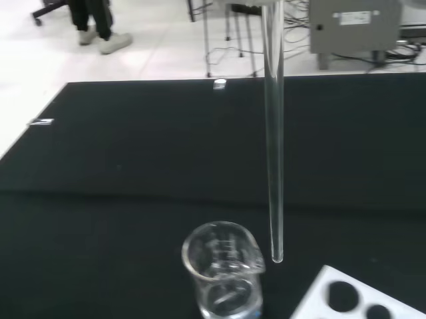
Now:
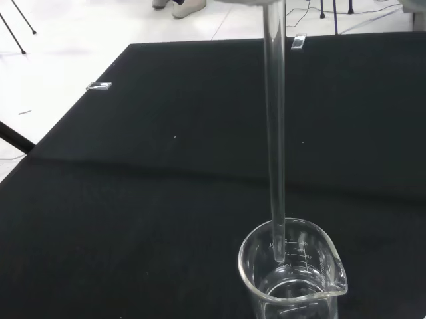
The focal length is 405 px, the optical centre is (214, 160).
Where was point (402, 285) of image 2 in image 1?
[306, 271]
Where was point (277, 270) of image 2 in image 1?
[213, 265]
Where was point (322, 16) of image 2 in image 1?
[240, 56]
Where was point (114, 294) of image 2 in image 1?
[74, 302]
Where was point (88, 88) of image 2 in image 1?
[29, 124]
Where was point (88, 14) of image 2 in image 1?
[10, 48]
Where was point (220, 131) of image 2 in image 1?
[159, 159]
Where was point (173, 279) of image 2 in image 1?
[126, 285]
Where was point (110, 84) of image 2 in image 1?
[52, 120]
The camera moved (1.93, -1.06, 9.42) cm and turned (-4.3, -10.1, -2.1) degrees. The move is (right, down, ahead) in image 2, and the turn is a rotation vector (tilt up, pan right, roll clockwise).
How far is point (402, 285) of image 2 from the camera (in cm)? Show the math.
Same point in image 1: (306, 271)
Lens distortion: small
Corrected for the turn = (306, 271) rotated by (4.3, 10.1, 2.1) degrees = (379, 249)
Parallax in y = 249 - 285 = -36 px
Pixels from centre = 249 - 160 = 89 px
Depth = (focal length * move down - pixels from centre * move ahead) / parallax = (405 * (-1.06) - 89 * 9.42) / (-36) = (-429.3 - 838.38) / (-36) = -1267.68 / (-36) = 35.2 cm
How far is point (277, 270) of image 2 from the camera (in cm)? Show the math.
Same point in image 1: (213, 265)
Lens distortion: small
Corrected for the turn = (213, 265) rotated by (4.3, 10.1, 2.1) degrees = (281, 236)
Parallax in y = 236 - 270 = -34 px
Pixels from centre = 236 - 160 = 76 px
Depth = (focal length * move down - pixels from centre * move ahead) / parallax = (405 * (-1.06) - 76 * 9.42) / (-34) = (-429.3 - 715.92) / (-34) = -1145.22 / (-34) = 33.7 cm
